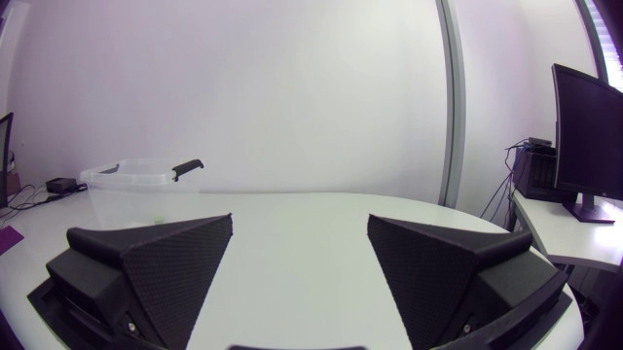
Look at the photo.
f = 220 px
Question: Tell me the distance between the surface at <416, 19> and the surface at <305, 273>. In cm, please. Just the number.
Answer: 98.7

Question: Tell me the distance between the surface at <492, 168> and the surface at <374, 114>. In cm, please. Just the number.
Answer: 83.3

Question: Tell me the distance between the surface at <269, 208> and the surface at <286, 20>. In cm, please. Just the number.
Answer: 64.7

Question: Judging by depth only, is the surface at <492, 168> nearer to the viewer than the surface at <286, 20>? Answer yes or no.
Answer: no

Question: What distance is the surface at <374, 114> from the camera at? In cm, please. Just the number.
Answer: 77.3

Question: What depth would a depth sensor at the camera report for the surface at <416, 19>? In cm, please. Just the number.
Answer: 69.4

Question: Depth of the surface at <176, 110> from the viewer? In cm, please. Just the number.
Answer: 70.8

